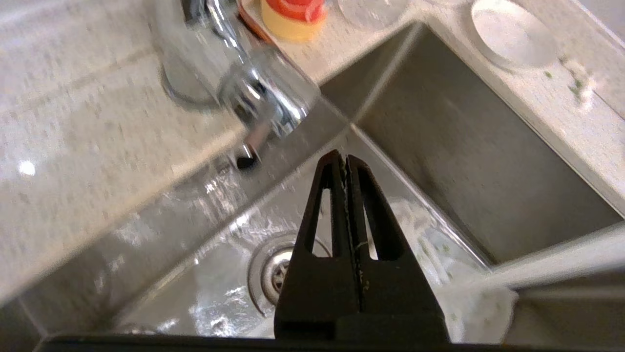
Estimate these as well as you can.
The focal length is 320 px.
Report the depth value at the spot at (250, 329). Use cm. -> 38.2
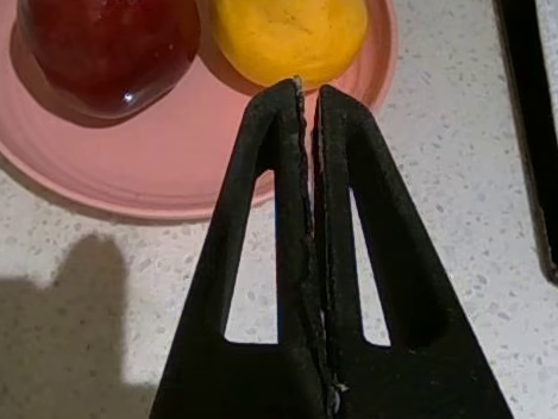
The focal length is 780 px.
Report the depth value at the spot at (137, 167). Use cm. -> 31.6
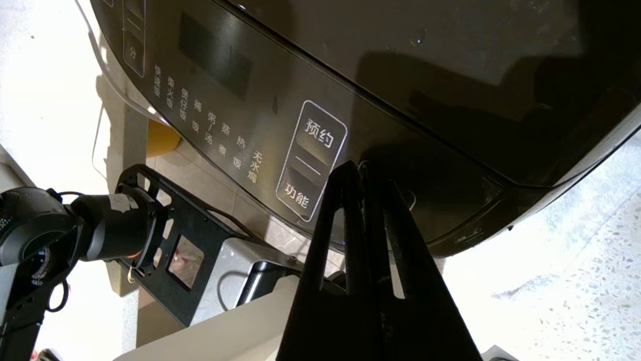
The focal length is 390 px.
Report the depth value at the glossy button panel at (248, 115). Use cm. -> 15.2
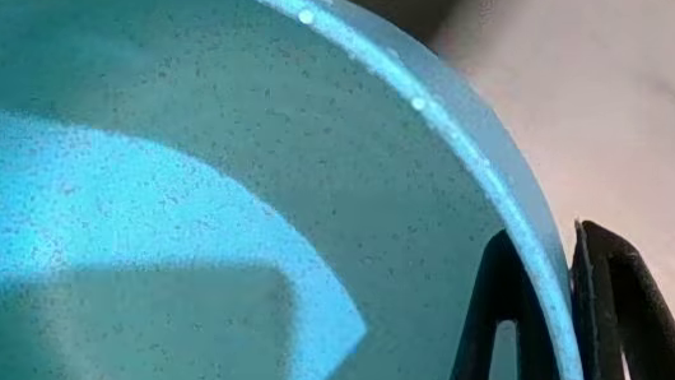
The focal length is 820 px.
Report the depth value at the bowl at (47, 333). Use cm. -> 16.3
